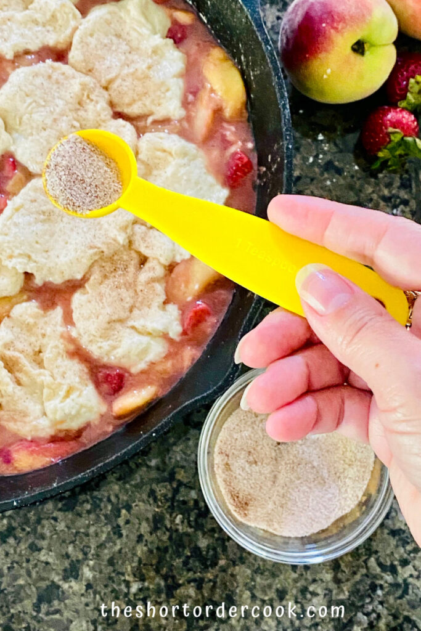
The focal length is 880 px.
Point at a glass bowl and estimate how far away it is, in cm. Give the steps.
Pixel: (279, 544)
Edges: (200, 449), (359, 544)
Span in the image = √((359 - 200)² + (544 - 449)²) = 185 px
Physical span ≈ 8.5 cm
Distance from the camera = focal length · physical span / span in the image = 880 · 8.5 / 185 = 40.4 cm
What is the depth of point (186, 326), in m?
0.395
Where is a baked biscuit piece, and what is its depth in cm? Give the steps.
Pixel: (125, 311)
Edges: (119, 252), (132, 371)
Span in the image = √((132 - 119)² + (371 - 252)²) = 120 px
Physical span ≈ 5.4 cm
Distance from the camera = focal length · physical span / span in the image = 880 · 5.4 / 120 = 39.6 cm
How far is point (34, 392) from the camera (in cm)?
38.9
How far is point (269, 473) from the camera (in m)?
0.408
